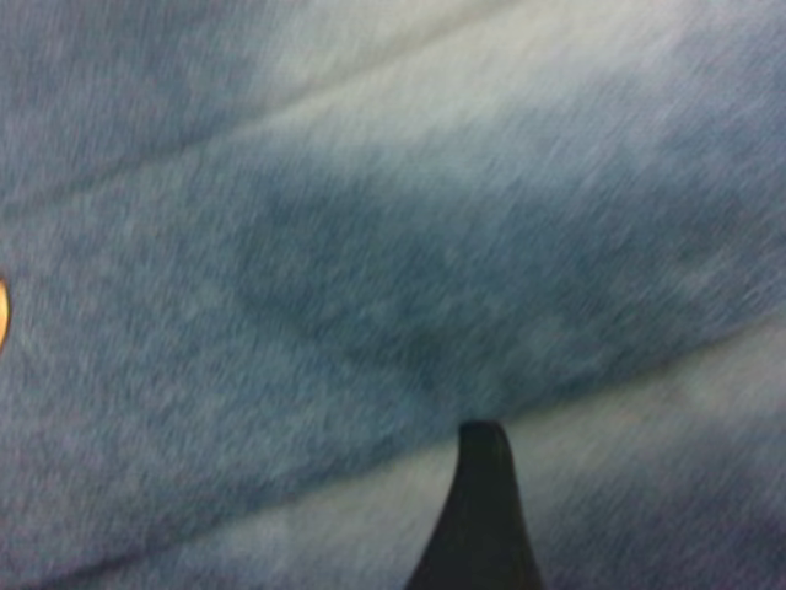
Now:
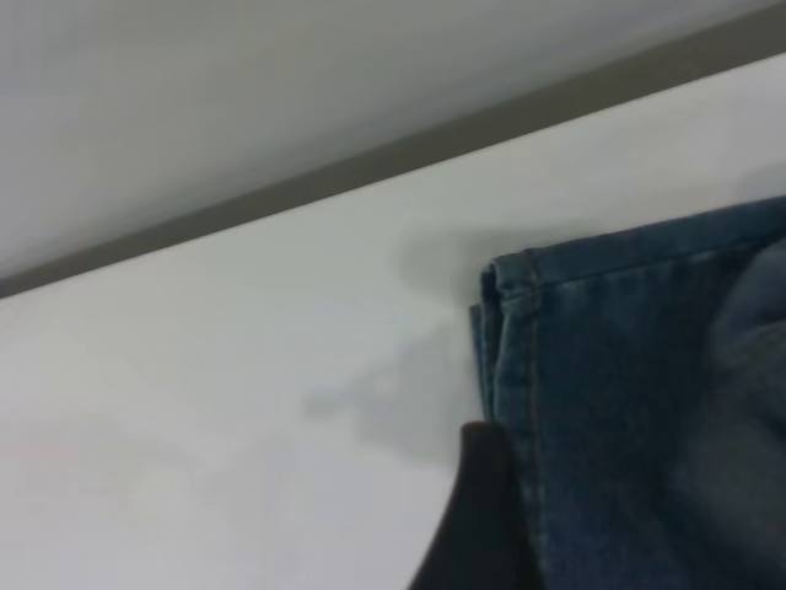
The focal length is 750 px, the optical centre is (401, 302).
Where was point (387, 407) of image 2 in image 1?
out of view
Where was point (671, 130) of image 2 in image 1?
out of view
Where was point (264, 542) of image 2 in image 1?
out of view
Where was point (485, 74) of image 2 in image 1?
out of view
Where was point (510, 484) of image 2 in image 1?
on the gripper
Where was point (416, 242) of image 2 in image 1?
out of view
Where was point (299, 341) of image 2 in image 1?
out of view
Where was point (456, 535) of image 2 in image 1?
on the gripper
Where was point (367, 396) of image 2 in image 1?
out of view
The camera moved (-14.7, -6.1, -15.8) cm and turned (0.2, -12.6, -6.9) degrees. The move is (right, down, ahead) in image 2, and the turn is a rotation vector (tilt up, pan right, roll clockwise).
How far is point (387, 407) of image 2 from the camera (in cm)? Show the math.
Match in image 1: out of view, so can't triangulate
Depth ≈ 32.8 cm
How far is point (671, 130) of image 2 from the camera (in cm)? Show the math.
Match in image 1: out of view, so can't triangulate
Depth ≈ 32.0 cm
